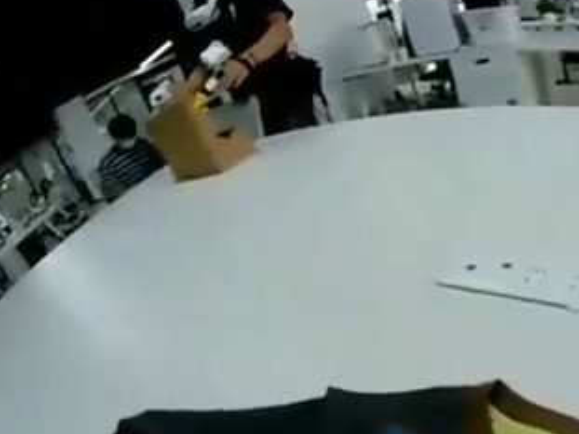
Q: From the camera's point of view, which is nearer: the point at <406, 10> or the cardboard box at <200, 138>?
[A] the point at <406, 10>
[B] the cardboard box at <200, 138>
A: [B] the cardboard box at <200, 138>
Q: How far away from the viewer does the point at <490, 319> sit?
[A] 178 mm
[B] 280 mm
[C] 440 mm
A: [B] 280 mm
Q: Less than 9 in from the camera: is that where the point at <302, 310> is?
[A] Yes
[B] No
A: [B] No
